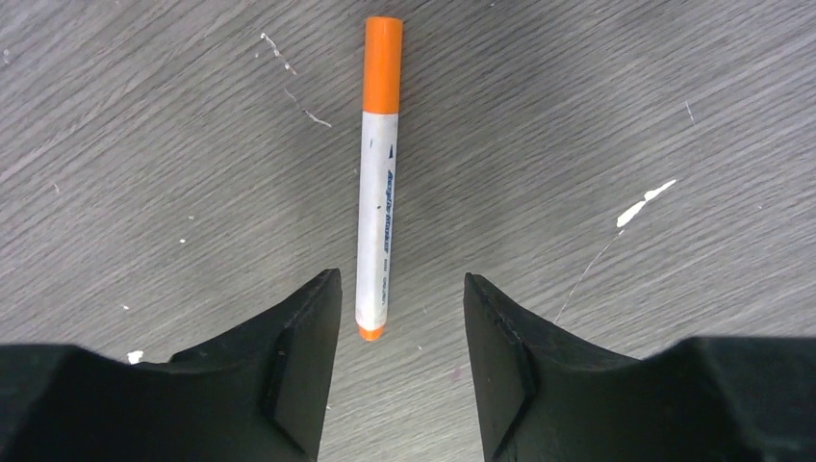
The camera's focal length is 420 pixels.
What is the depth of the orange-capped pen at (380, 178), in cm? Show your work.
True span: about 1.3 cm
Opposite edges: (360, 177), (394, 179)
Span in pixels = sqrt((394 - 360)^2 + (179 - 177)^2) = 34 px
Distance = focal length * true span / span in pixels = 420 * 1.3 / 34 = 16.1 cm
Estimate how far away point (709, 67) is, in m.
0.145
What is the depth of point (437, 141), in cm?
15.5
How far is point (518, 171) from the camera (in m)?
0.159
